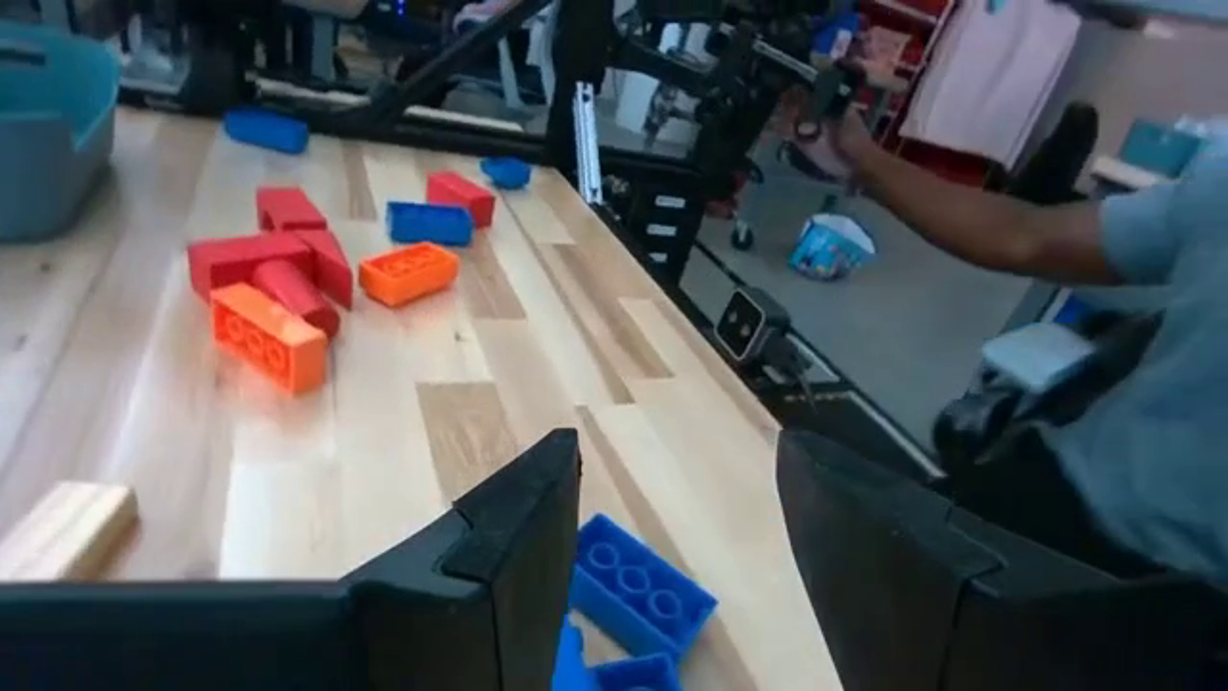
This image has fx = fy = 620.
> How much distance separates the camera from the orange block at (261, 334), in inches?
Roughly 12.6 inches from the viewpoint.
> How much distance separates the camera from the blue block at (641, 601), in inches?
Roughly 9.9 inches from the viewpoint.
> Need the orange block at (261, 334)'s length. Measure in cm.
Probably 7.1 centimetres.
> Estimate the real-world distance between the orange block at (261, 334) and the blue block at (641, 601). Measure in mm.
They're about 233 millimetres apart.
